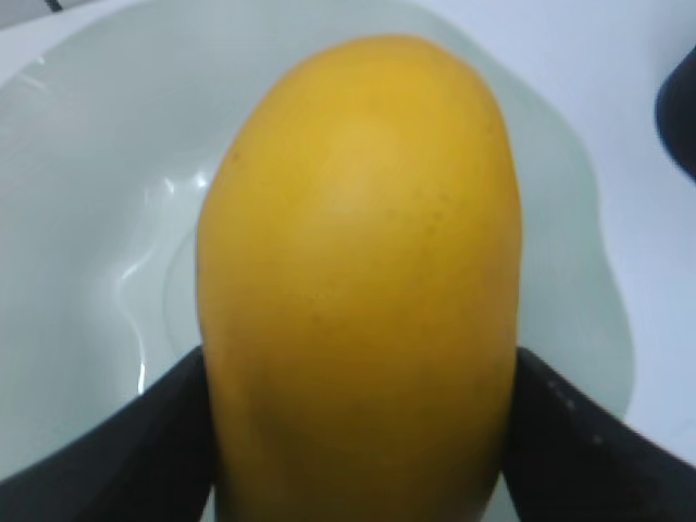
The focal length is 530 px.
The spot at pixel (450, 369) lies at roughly 8.3 centimetres from the camera.
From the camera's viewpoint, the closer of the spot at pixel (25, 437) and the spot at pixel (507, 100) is the spot at pixel (25, 437).
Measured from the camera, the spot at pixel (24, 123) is 18.0 centimetres away.
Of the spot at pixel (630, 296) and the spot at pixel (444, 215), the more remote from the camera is the spot at pixel (630, 296).
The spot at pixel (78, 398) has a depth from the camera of 18.5 centimetres.
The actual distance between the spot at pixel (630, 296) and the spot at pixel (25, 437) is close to 21.5 centimetres.
